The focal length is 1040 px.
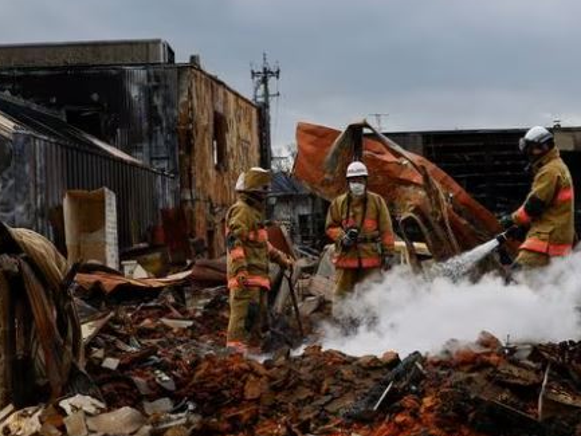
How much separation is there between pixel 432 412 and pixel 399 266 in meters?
5.13

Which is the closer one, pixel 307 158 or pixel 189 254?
pixel 307 158

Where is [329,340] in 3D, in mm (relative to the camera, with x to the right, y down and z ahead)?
(454, 1419, 12070)

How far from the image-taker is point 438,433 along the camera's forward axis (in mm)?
7096

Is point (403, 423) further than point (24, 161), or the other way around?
point (24, 161)

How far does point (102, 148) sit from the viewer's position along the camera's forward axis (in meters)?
21.2

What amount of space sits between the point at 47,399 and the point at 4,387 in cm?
34

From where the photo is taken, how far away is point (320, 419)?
7.94 m

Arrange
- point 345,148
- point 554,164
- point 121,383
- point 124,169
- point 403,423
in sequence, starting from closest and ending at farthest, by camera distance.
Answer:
point 403,423
point 121,383
point 554,164
point 345,148
point 124,169

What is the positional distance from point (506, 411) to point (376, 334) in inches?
162

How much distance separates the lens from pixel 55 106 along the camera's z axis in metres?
24.2

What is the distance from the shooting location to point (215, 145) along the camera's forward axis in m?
26.4

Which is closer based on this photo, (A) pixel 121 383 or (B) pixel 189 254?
(A) pixel 121 383

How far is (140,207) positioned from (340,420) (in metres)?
14.5

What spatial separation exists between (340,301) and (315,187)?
434cm

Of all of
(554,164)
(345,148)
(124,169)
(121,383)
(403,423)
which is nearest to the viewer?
(403,423)

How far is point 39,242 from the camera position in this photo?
836cm

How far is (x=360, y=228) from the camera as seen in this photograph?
11678 mm

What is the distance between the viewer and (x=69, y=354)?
8.31 m

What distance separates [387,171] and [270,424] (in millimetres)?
8369

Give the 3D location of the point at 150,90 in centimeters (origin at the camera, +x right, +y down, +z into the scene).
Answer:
(-311, -286, 2394)

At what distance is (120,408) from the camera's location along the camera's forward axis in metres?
8.11

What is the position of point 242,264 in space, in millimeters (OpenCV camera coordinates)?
(-514, 509, 11325)
